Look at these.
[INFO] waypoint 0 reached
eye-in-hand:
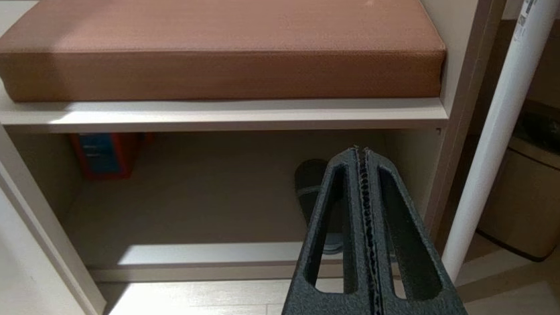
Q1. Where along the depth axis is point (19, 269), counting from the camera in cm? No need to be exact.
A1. 76

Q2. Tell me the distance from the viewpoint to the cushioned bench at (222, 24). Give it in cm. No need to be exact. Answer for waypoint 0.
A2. 71

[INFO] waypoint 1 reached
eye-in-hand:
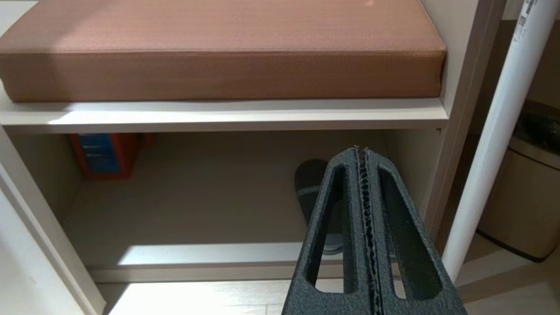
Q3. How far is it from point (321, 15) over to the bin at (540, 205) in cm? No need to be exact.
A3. 59

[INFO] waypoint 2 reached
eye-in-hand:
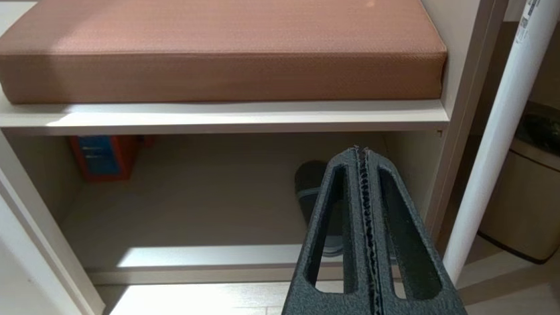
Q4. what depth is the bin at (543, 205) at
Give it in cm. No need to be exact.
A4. 84

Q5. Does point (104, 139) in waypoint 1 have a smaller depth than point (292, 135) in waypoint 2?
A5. Yes

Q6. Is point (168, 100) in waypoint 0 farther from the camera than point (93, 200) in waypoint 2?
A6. No

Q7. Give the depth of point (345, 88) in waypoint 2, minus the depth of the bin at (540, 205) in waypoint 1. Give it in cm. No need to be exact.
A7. -16

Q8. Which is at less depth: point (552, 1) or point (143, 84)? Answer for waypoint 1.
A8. point (552, 1)

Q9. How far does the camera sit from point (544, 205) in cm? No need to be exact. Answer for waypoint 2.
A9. 83

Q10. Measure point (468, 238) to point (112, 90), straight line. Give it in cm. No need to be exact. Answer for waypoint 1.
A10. 63

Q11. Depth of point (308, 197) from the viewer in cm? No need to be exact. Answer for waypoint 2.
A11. 100

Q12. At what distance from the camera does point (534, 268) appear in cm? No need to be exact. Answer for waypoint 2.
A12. 91

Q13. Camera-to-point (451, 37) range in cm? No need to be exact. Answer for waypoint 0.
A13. 64

